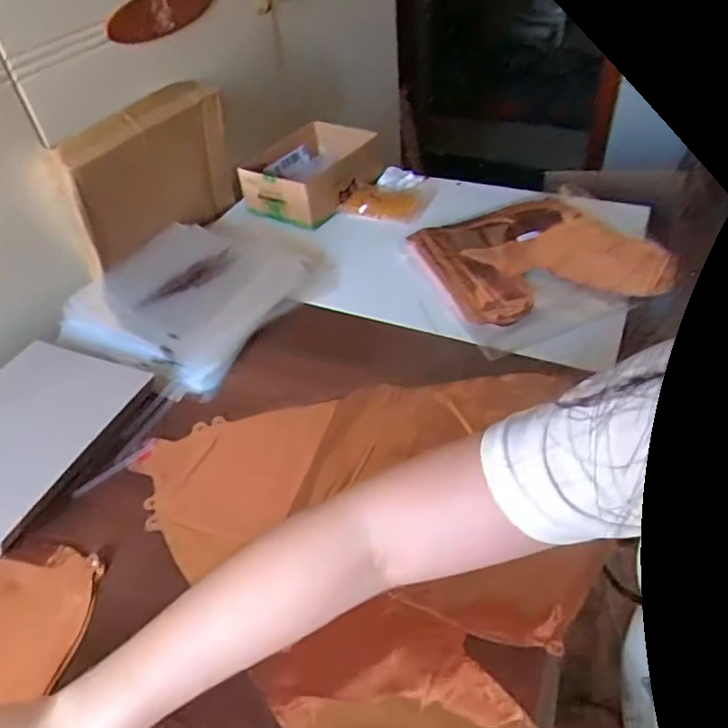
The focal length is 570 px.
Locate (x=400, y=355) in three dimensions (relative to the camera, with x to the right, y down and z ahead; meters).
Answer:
(0.040, -0.009, 0.620)

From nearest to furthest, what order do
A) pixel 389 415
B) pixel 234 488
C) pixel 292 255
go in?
pixel 234 488, pixel 389 415, pixel 292 255

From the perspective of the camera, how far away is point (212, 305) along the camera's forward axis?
2.261ft

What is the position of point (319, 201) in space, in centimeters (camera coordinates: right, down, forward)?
(-6.8, -24.5, 85.5)

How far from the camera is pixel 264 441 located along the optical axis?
0.553 metres

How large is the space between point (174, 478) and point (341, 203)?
51.0 centimetres

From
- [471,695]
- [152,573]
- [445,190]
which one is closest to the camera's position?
[471,695]

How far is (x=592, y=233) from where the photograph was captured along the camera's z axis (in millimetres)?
808

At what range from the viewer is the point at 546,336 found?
62.5 cm

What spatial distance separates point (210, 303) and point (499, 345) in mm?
348

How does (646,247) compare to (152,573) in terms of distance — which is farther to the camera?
(646,247)

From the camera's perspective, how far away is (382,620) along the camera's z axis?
16.18 inches

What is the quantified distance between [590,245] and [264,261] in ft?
1.480

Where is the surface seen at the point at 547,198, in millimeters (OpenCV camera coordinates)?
(281, -254, 866)

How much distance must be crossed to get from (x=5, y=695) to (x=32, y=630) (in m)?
0.043

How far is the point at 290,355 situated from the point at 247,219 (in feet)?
1.156

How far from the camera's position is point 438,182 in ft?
3.140

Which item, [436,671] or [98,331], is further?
[98,331]

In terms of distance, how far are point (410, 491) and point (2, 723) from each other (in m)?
0.279

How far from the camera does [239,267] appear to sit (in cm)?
73.8

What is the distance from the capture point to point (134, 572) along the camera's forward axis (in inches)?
17.84

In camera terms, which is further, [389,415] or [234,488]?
[389,415]

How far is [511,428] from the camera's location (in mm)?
310
